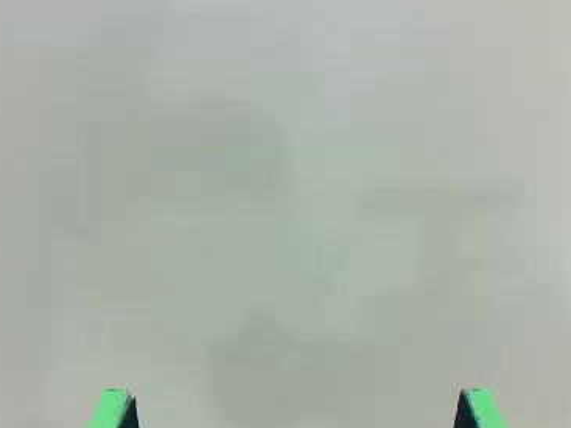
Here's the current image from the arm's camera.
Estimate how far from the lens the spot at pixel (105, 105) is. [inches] 10.5 inches
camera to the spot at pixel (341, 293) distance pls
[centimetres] 26.9 centimetres
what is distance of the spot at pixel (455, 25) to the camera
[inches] 12.3 inches
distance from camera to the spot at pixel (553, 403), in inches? 11.0 inches
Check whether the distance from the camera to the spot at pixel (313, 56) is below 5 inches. nope
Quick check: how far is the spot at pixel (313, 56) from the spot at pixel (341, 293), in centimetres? 12.4 centimetres
